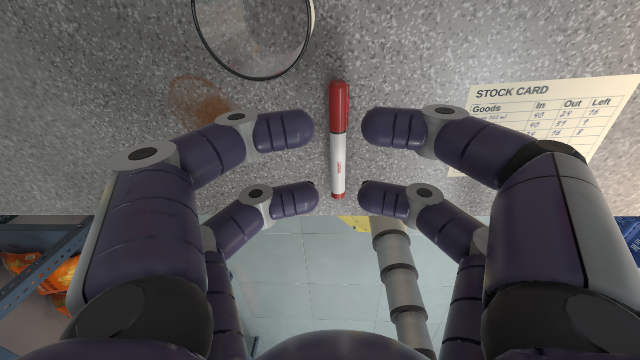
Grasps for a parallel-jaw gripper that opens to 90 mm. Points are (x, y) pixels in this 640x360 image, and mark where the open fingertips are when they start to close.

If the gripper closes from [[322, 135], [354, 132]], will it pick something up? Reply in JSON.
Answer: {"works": true}

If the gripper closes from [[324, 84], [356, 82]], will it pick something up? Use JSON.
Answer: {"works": false, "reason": "off_balance"}

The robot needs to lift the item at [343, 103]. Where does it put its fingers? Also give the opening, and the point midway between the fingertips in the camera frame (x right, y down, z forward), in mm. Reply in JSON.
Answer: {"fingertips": [[320, 144], [354, 143]], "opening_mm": 38, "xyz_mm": [19, -40, 268]}

